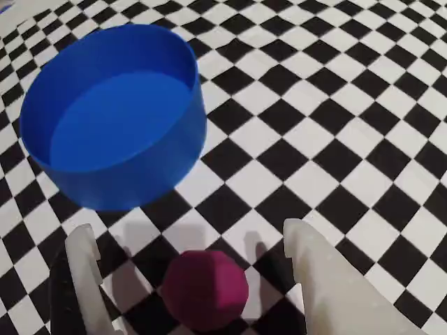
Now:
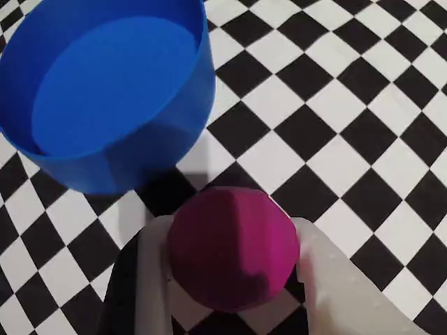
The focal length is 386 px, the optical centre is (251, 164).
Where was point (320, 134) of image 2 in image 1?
[294, 160]
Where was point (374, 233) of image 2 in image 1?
[345, 235]
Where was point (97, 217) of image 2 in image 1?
[107, 229]
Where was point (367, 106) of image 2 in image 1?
[335, 137]
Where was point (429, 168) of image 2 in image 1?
[393, 182]
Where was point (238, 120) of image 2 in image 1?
[226, 152]
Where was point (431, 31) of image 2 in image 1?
[394, 72]
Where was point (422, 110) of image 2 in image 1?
[384, 137]
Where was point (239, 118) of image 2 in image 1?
[227, 151]
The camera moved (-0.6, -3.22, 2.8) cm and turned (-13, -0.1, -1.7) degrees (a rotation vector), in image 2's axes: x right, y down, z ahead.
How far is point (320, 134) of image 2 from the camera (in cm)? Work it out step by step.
In image 1: (294, 160)
Lens distortion: small
Without the rotation = (294, 160) rotated by (13, 0.1, 1.7) degrees = (297, 72)
Parallax in y = 72 - 134 = -62 px
Pixels from centre = 72 - 164 = -92 px
Depth = (focal length * move down - pixels from centre * move ahead) / parallax = (386 * (-3.22) - (-92) * 2.8) / (-62) = (-1242.92 - (-257.6)) / (-62) = -985.32 / (-62) = 15.9 cm
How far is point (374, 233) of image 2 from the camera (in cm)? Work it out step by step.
In image 1: (345, 235)
Lens distortion: too large to triangulate
Depth by eye: about 14.4 cm
